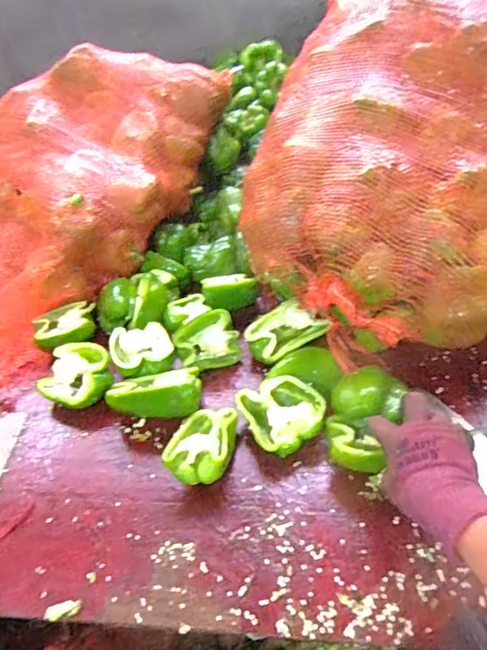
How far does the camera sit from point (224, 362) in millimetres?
729

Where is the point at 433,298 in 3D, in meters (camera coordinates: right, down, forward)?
(0.229, -0.032, 0.605)

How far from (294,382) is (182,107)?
22.13 inches

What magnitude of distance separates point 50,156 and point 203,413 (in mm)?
547

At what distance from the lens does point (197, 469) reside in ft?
1.809

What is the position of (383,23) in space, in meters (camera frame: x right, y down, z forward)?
(0.199, -0.426, 0.710)

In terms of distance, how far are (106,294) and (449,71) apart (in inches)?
23.06

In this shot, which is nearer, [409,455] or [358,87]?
[409,455]

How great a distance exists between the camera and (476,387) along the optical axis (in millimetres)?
664

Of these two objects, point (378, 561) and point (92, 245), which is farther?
point (92, 245)

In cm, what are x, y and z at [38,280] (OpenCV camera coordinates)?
(-33.2, -7.2, 81.3)

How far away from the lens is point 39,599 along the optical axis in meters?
0.496

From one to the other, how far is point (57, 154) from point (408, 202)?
1.951 feet

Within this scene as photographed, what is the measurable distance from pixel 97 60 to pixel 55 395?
62.0 centimetres

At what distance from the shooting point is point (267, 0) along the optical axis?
109.6cm

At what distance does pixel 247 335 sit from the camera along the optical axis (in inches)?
28.45

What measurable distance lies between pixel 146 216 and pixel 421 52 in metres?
0.474

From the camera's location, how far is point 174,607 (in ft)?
1.575

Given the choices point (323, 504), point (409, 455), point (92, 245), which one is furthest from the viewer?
point (92, 245)

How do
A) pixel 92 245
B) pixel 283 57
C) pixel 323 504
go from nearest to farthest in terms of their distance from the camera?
pixel 323 504 < pixel 92 245 < pixel 283 57

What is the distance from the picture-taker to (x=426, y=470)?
1.454ft

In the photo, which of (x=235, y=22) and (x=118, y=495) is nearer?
(x=118, y=495)

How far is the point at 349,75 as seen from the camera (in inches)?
27.60
